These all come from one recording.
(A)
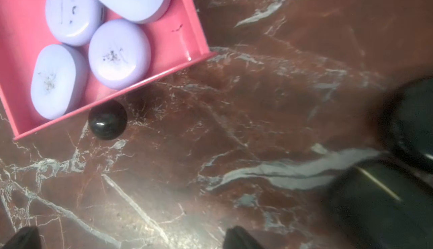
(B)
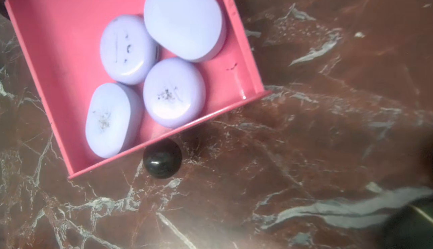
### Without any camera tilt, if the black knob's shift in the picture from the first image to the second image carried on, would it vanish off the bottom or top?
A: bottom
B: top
A

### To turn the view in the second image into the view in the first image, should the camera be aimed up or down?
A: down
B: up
A

